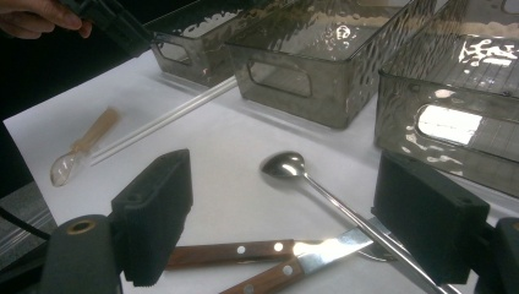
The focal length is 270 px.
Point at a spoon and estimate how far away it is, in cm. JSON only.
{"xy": [67, 162], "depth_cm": 32.5}
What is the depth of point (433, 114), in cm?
25.7
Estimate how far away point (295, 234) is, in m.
0.201
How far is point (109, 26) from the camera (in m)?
0.281
